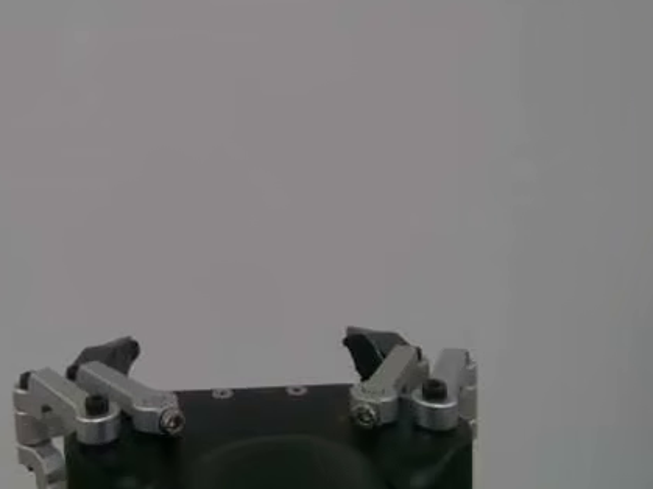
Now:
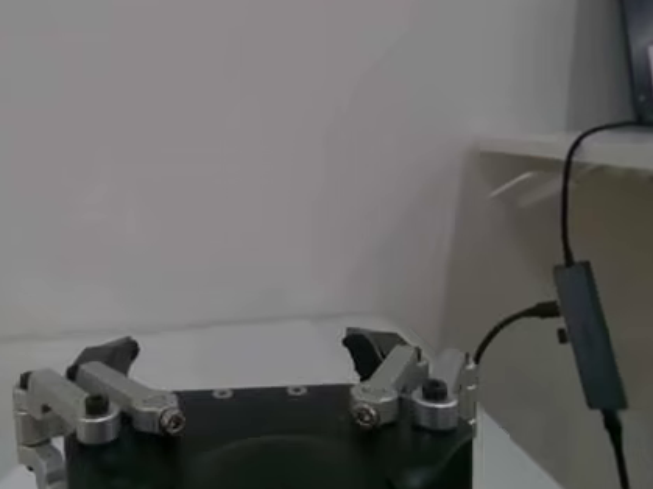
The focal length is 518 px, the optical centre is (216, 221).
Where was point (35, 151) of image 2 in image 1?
[213, 342]
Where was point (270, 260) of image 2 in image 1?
[525, 477]
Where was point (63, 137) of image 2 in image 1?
[245, 325]
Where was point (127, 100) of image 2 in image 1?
[322, 278]
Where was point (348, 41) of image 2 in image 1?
[624, 182]
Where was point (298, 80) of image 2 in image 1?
[552, 239]
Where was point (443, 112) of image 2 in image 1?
out of view
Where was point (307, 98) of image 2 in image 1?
[568, 262]
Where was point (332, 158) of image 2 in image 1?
[611, 338]
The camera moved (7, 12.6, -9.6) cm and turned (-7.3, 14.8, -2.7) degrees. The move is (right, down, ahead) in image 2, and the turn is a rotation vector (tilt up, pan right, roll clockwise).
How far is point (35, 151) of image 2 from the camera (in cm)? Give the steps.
In image 1: (213, 342)
Lens distortion: small
With the camera's turn undone = (213, 342) rotated by (7.3, -14.8, 2.7) degrees = (73, 273)
Disparity in y = 273 - 151 = 122 px
Pixels from centre = 273 - 221 = 52 px
Depth = (focal length · move down - pixels from centre · move ahead) / disparity = (518 · 12.6 - 52 · (-9.6)) / 122 = (6526.8 - (-499.2)) / 122 = 7026 / 122 = 57.6 cm
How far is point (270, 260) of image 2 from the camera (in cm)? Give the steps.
In image 1: (525, 477)
Lens distortion: small
With the camera's turn undone = (525, 477) rotated by (7.3, -14.8, 2.7) degrees = (346, 387)
Disparity in y = 387 - 260 = 127 px
Pixels from centre = 387 - 221 = 166 px
Depth = (focal length · move down - pixels from centre · move ahead) / disparity = (518 · 12.6 - 166 · (-9.6)) / 127 = (6526.8 - (-1593.6)) / 127 = 8120.4 / 127 = 63.9 cm
